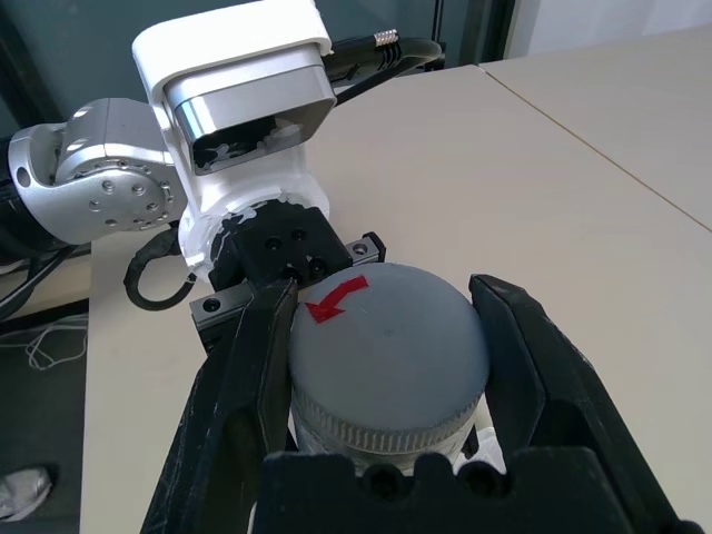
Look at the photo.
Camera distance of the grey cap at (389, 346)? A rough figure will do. The grey cap at (389, 346) sits about 4 inches away.
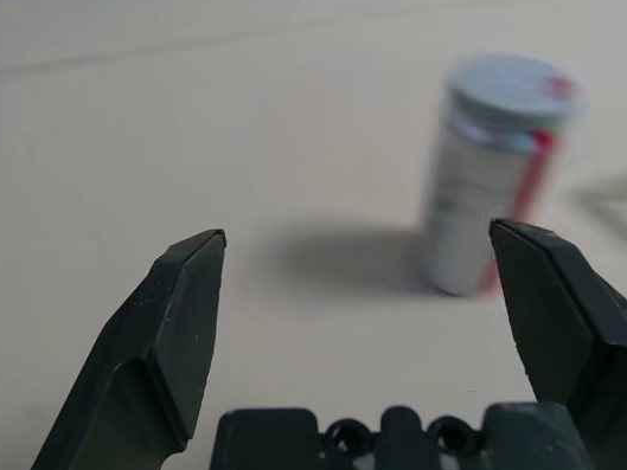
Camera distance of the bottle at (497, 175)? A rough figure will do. The bottle at (497, 175) sits about 7 inches away.
